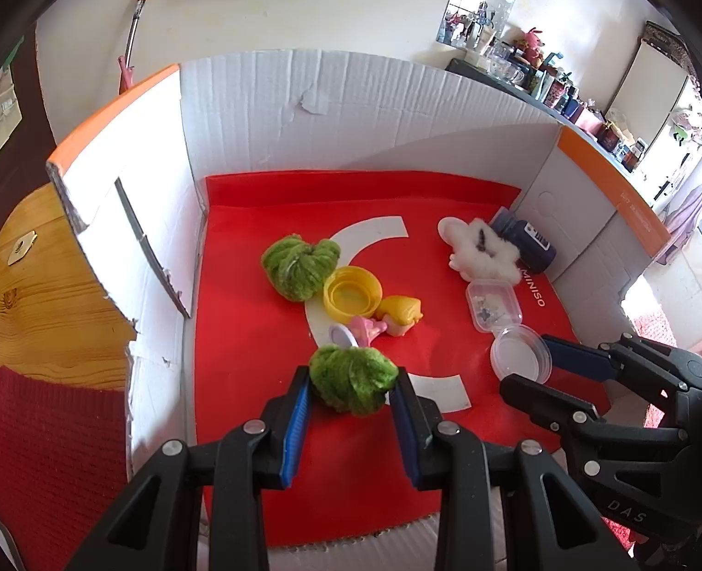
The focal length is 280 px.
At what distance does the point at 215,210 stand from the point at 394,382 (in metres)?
0.158

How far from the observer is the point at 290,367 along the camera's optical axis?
0.413 feet

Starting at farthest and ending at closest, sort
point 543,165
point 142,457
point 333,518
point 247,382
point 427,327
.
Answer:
point 543,165, point 427,327, point 247,382, point 333,518, point 142,457

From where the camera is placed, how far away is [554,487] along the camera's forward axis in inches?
1.75

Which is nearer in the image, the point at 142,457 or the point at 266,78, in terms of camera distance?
the point at 142,457

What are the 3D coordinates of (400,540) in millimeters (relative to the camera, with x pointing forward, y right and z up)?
(76, 20, -101)

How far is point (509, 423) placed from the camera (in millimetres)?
121

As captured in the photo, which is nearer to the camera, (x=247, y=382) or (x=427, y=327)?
(x=247, y=382)

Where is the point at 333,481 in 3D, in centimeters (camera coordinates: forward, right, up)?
(9.7, -0.8, -8.2)

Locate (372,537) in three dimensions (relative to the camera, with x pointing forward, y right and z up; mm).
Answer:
(81, 9, -102)

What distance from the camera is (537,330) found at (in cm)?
16.1

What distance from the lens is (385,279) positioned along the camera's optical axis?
0.166m

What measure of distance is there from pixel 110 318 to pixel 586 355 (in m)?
0.285

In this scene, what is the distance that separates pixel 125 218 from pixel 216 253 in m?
0.085

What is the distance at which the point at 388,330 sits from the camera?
0.140m

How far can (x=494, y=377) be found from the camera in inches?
5.40

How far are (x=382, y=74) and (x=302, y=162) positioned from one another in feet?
0.252

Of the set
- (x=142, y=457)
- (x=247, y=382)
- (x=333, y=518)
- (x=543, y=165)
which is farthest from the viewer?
(x=543, y=165)

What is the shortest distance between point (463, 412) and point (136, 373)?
144 mm

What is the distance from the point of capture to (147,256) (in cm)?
9.2

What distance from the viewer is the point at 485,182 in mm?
205

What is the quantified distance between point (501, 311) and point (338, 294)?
3.89 inches
